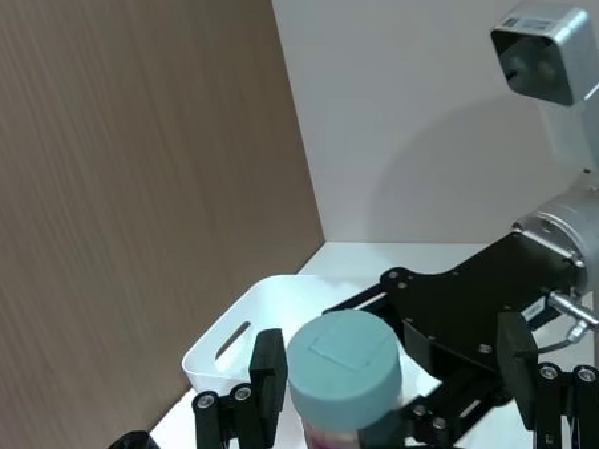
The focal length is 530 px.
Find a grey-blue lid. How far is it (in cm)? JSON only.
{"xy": [343, 354], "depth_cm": 21.8}
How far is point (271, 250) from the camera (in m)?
0.869
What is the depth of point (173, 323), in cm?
66.7
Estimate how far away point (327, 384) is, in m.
0.205
